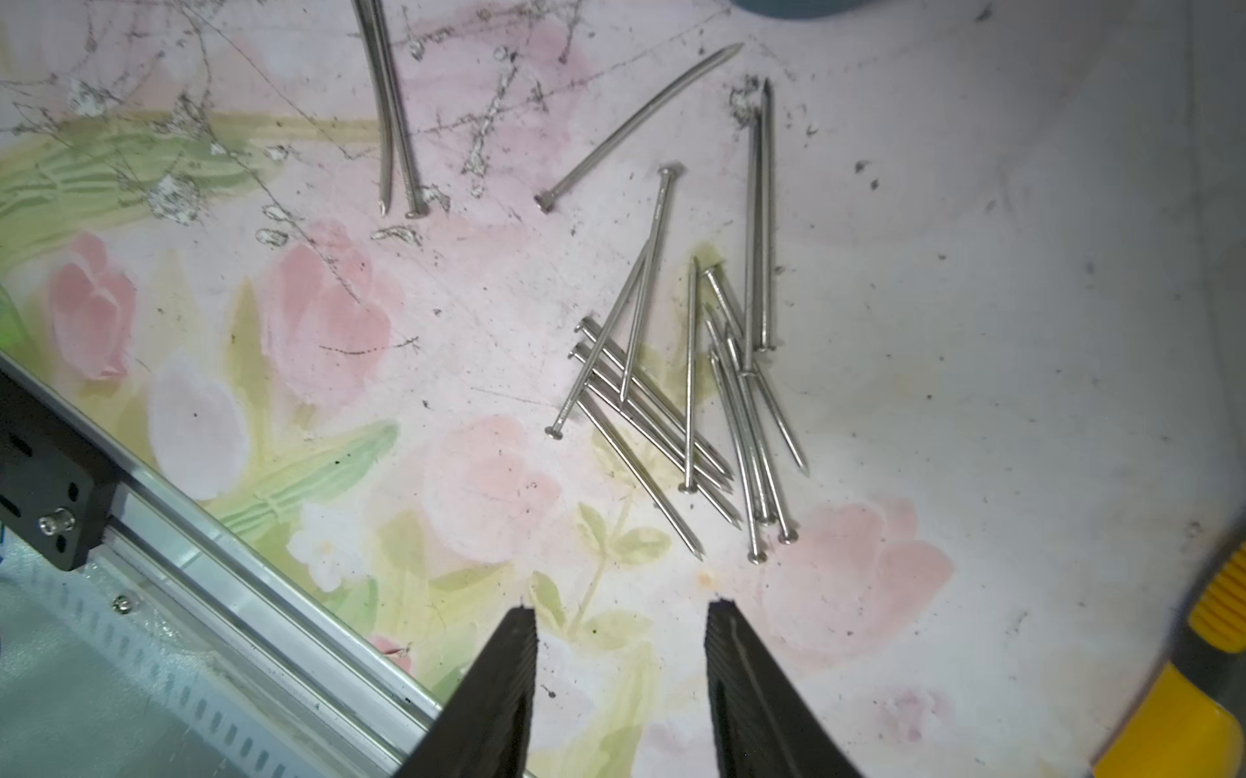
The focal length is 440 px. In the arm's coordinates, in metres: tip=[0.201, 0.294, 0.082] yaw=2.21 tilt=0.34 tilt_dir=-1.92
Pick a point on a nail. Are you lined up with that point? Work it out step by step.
Nail: at (607, 430)
Going straight down, the gripper lands at: (654, 491)
Error right in the picture ≈ -0.017 m
Error up in the picture ≈ 0.020 m
Picture right, in the arm's axes = (cos(yaw), sin(yaw)) = (cos(2.21), sin(2.21)) = (-0.597, 0.803)
Picture up, in the arm's axes = (-sin(yaw), cos(yaw)) = (-0.803, -0.597)
Move = error right · picture right + error up · picture up = -0.017 · (-0.597, 0.803) + 0.020 · (-0.803, -0.597) = (-0.006, -0.026) m
Target = tip + move = (0.201, 0.294) + (-0.006, -0.026) = (0.195, 0.268) m
Distance to move = √((-0.006)² + (-0.026)²) = 0.027 m
Lined up (within 0.02 m)? 0.027 ≥ 0.02, so no
